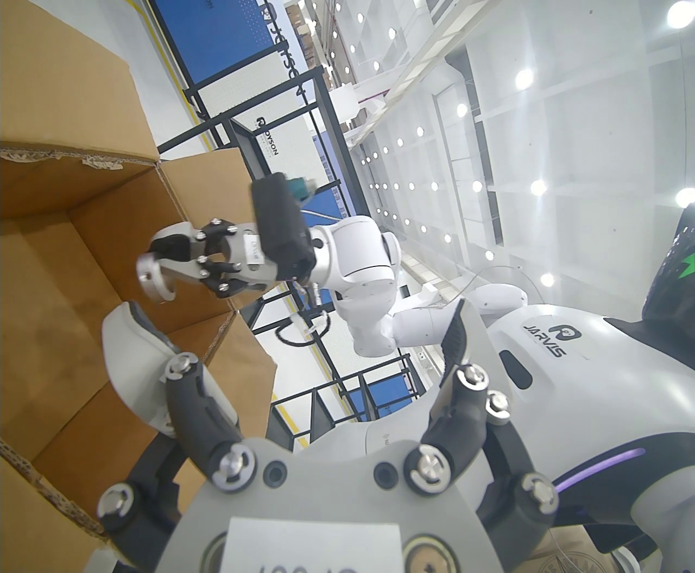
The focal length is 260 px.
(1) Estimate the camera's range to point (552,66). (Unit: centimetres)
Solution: Roughly 321.0cm.
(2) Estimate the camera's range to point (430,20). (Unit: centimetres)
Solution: Roughly 375.9cm.
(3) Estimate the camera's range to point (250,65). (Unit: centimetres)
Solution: Roughly 245.0cm.
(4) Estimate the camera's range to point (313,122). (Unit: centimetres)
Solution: Roughly 276.8cm.
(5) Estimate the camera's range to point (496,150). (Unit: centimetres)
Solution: Roughly 436.3cm.
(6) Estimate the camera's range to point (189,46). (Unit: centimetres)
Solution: Roughly 232.4cm.
